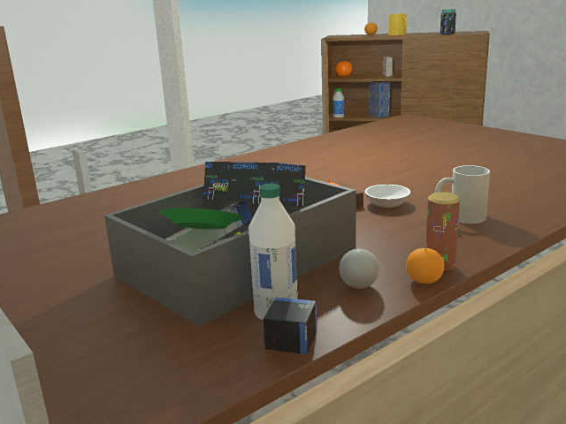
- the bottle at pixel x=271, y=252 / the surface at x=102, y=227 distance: 1.9 feet.
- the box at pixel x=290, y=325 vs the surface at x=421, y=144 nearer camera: The box at pixel x=290, y=325.
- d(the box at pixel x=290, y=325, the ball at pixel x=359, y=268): 0.6 feet.
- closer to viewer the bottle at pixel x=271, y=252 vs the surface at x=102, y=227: The bottle at pixel x=271, y=252.
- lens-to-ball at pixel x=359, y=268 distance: 3.1 feet.
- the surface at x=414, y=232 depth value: 4.0 feet.
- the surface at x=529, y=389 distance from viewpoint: 2.1 feet.
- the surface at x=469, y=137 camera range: 6.3 feet.
